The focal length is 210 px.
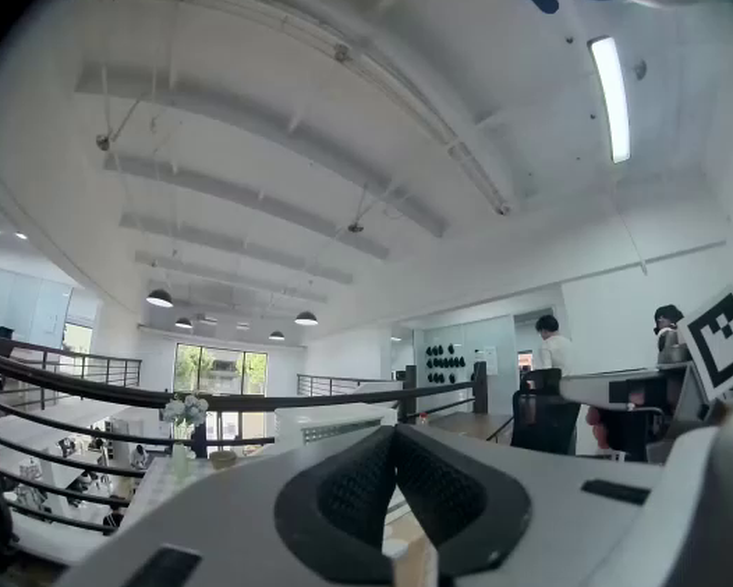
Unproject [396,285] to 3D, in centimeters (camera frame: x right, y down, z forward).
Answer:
(60.3, -17.4, 422.7)

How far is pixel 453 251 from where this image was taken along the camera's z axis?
3.301 m

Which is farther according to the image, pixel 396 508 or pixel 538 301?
pixel 538 301

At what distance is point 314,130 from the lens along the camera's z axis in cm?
210.5

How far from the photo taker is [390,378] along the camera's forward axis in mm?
4568

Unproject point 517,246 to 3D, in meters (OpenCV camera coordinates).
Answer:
(2.027, -0.696, 2.434)

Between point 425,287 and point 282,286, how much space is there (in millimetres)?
3955

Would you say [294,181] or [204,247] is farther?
[204,247]

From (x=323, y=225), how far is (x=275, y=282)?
266.5 cm

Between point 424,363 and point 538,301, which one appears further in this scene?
point 424,363

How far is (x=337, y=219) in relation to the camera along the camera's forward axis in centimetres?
371.7

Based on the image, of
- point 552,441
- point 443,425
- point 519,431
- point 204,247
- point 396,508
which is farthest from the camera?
point 204,247

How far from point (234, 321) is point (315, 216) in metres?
4.580

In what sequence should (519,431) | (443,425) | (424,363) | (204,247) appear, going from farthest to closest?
(424,363)
(204,247)
(443,425)
(519,431)

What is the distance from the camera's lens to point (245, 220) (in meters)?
3.627

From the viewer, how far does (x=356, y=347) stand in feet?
17.204

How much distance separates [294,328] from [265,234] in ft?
12.591

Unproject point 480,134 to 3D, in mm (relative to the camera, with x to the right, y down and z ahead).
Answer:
(1097, -1660, 1719)

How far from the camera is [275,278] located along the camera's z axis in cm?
540.6

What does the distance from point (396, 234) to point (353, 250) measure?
1.011 m

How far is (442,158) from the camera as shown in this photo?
2276 mm

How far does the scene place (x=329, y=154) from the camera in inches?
93.24

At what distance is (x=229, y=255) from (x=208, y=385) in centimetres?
423.3
